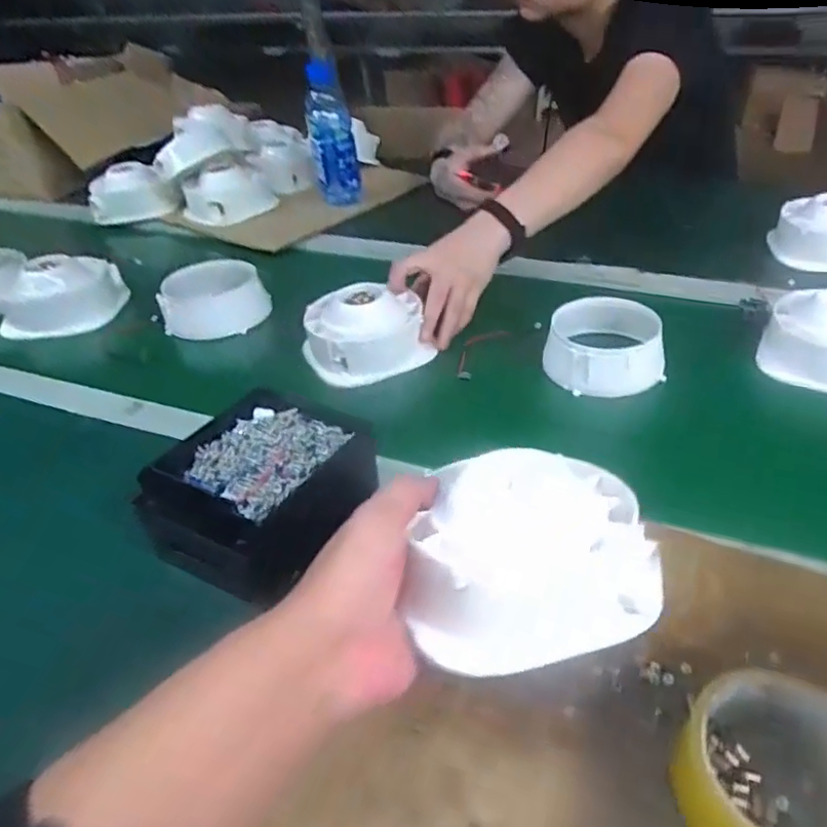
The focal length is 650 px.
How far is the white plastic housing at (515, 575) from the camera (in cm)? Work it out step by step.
Opposite edges: (404, 570), (662, 568)
True size ~ 13.5 cm
Apparent size = sqrt((662 - 404)**2 + (570 - 568)**2) = 258 px
Depth = focal length * true size / apparent size = 650 * 13.5 / 258 = 34.0 cm
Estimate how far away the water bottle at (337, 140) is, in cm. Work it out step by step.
Opposite edges: (316, 56), (343, 206)
True size ~ 24.6 cm
Apparent size = sqrt((343 - 316)**2 + (206 - 56)**2) = 152 px
Depth = focal length * true size / apparent size = 650 * 24.6 / 152 = 105.2 cm
